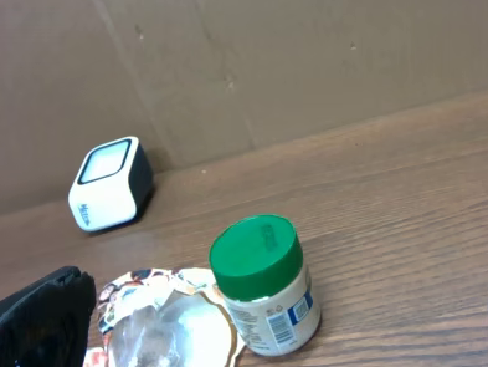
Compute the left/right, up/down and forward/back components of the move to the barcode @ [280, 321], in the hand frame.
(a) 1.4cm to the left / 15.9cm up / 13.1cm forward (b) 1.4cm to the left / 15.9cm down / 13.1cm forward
(b) 1.4cm to the left / 15.9cm down / 13.1cm forward
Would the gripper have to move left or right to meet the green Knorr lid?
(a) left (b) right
(a) left
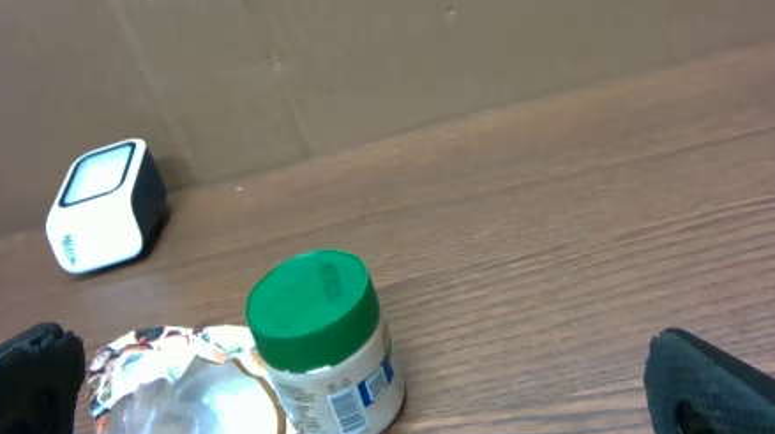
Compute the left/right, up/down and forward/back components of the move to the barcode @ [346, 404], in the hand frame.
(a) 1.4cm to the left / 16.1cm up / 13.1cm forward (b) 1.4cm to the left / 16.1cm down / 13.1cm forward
(b) 1.4cm to the left / 16.1cm down / 13.1cm forward
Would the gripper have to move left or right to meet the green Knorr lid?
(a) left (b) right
(a) left
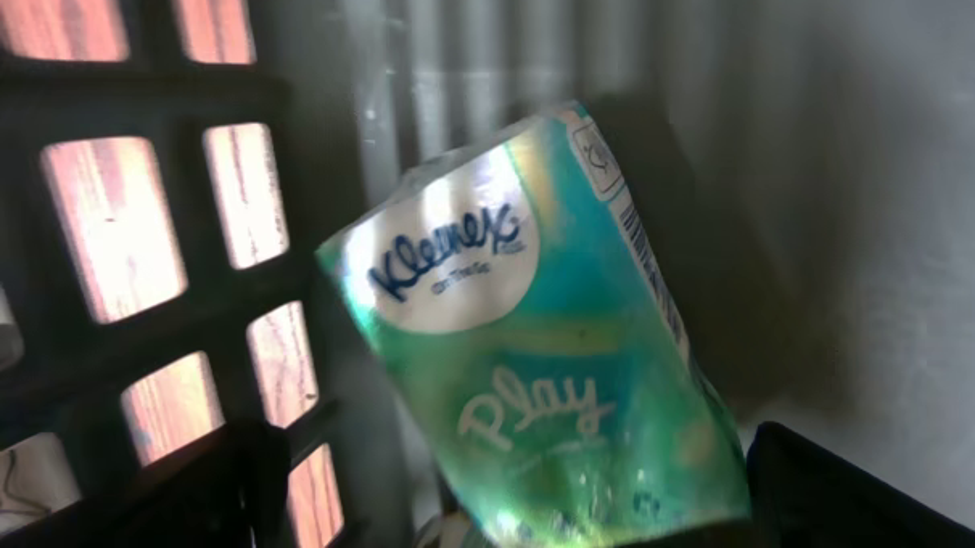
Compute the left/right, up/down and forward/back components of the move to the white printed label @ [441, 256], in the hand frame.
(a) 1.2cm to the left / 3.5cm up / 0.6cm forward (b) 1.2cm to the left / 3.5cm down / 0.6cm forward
(a) 1.2cm to the left / 3.5cm up / 0.6cm forward
